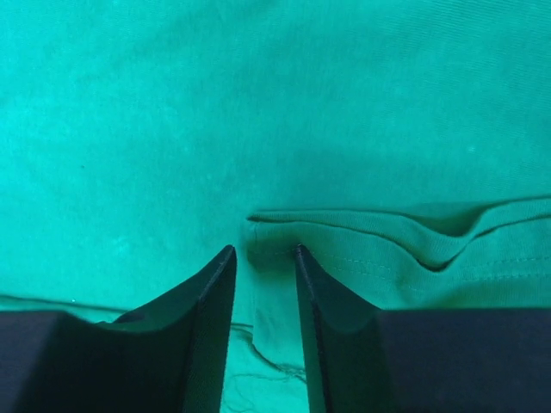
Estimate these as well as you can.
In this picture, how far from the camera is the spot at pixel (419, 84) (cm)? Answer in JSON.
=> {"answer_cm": 11.7}
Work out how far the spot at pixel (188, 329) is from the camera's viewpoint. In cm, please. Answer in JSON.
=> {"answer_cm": 7.3}
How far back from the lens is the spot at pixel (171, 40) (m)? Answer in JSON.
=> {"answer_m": 0.131}
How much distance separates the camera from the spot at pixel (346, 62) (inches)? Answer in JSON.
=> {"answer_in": 4.7}
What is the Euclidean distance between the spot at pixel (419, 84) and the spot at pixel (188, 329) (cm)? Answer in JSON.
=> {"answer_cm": 10.7}
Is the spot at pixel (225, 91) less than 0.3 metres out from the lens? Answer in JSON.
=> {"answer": true}
